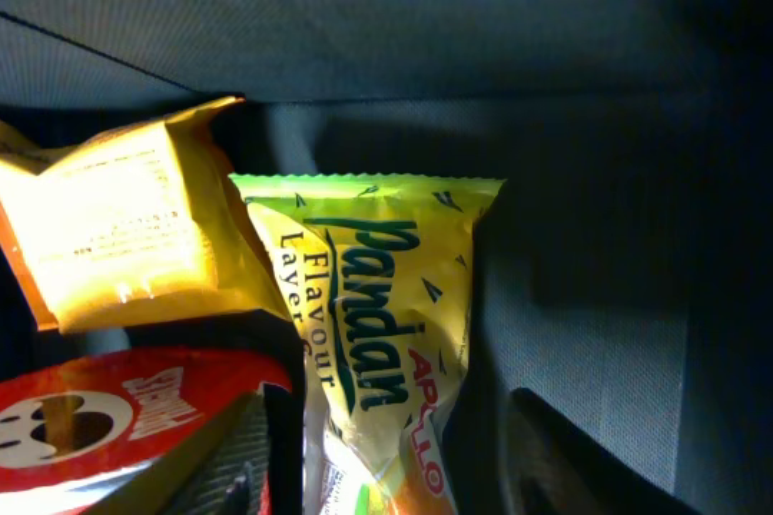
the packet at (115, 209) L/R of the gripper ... left
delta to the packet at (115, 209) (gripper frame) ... 0.058 m left, 0.038 m up, 0.024 m forward
